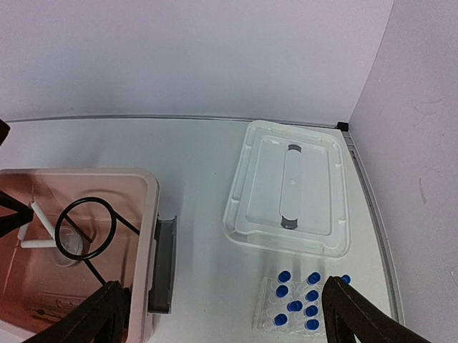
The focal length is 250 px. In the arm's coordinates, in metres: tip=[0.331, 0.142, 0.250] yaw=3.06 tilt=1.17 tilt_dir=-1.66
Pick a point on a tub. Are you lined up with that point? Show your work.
Tub: pixel (149, 214)
Going straight down, the gripper lands at: (219, 331)
Offset right in the picture ≈ -0.072 m
Offset up in the picture ≈ 0.104 m
Picture right, in the arm's axes = (cos(yaw), sin(yaw)) = (cos(3.06), sin(3.06)) = (-0.997, 0.082)
Picture up, in the arm's axes = (-sin(yaw), cos(yaw)) = (-0.082, -0.997)
Move = offset right × picture right + offset up × picture up = -0.072 × (-0.997, 0.082) + 0.104 × (-0.082, -0.997) = (0.063, -0.110) m
Target = tip + move = (0.331, 0.142) + (0.063, -0.110) = (0.394, 0.032) m
Length of the move = √(0.063² + (-0.110)²) = 0.127 m
Lined up (within 0.02 m)? 0.127 ≥ 0.02, so no
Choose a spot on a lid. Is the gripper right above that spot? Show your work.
Lid: pixel (293, 186)
Going straight down, the gripper lands at: (219, 331)
Offset right in the picture ≈ 0.139 m
Offset up in the picture ≈ 0.247 m
Picture right, in the arm's axes = (cos(yaw), sin(yaw)) = (cos(3.06), sin(3.06)) = (-0.997, 0.082)
Picture up, in the arm's axes = (-sin(yaw), cos(yaw)) = (-0.082, -0.997)
Move = offset right × picture right + offset up × picture up = 0.139 × (-0.997, 0.082) + 0.247 × (-0.082, -0.997) = (-0.159, -0.235) m
Target = tip + move = (0.331, 0.142) + (-0.159, -0.235) = (0.172, -0.093) m
Length of the move = √((-0.159)² + (-0.235)²) = 0.284 m
Lined up (within 0.02 m)? 0.284 ≥ 0.02, so no
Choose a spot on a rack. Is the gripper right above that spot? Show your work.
Rack: pixel (266, 309)
Going straight down, the gripper lands at: (219, 331)
Offset right in the picture ≈ 0.067 m
Offset up in the picture ≈ 0.031 m
Picture right, in the arm's axes = (cos(yaw), sin(yaw)) = (cos(3.06), sin(3.06)) = (-0.997, 0.082)
Picture up, in the arm's axes = (-sin(yaw), cos(yaw)) = (-0.082, -0.997)
Move = offset right × picture right + offset up × picture up = 0.067 × (-0.997, 0.082) + 0.031 × (-0.082, -0.997) = (-0.069, -0.025) m
Target = tip + move = (0.331, 0.142) + (-0.069, -0.025) = (0.262, 0.117) m
Length of the move = √((-0.069)² + (-0.025)²) = 0.073 m
Lined up (within 0.02 m)? 0.073 ≥ 0.02, so no
